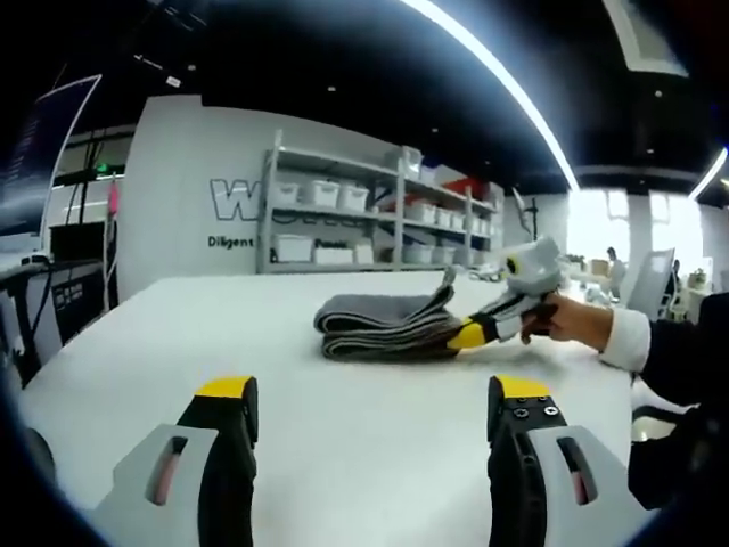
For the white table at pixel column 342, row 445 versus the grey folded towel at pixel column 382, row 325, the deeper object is the grey folded towel.
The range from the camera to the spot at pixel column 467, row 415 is 17 cm.
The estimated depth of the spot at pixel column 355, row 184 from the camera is 315 cm.
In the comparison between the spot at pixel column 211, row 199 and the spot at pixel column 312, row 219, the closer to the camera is the spot at pixel column 211, row 199.
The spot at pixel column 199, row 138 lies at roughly 191 cm from the camera.
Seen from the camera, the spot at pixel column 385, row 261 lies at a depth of 349 cm.
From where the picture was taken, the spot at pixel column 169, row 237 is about 188 cm away.
